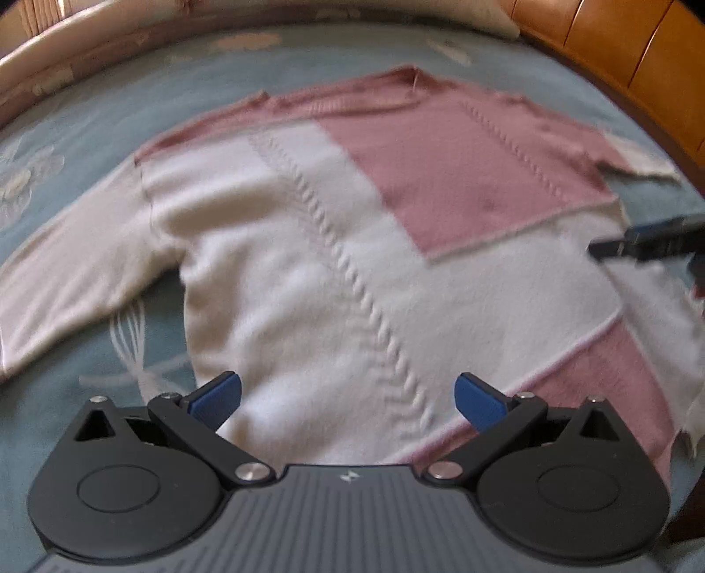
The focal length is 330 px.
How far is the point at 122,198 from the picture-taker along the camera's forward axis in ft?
0.69

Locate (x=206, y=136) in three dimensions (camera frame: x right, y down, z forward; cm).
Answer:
(-13.4, -15.0, 26.4)

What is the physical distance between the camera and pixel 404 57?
0.44 m

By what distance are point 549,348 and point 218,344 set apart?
19.7cm

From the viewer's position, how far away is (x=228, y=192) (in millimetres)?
219

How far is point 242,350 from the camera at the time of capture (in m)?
0.17

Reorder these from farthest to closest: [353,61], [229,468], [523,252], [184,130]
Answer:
[353,61]
[184,130]
[523,252]
[229,468]

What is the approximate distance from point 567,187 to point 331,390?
11.81 inches

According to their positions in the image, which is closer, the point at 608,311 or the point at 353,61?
the point at 608,311

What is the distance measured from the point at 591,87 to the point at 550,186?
29.03 inches

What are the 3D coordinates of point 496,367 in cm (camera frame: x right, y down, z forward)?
(8.5, 4.2, 17.0)

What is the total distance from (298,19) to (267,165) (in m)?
0.65

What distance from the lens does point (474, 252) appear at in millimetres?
214

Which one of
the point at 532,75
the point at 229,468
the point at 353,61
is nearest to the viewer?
the point at 229,468

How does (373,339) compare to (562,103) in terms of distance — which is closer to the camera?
(373,339)

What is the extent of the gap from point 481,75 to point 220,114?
16.93 inches

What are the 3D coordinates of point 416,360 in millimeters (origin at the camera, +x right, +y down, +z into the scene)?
(37, 35, 171)

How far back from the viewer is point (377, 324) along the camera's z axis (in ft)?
0.59

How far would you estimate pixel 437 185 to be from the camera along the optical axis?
0.816 feet

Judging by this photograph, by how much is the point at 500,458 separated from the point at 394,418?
0.09m

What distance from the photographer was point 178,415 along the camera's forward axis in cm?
7.9

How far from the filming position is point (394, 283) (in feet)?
0.64

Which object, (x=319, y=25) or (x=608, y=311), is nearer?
(x=608, y=311)
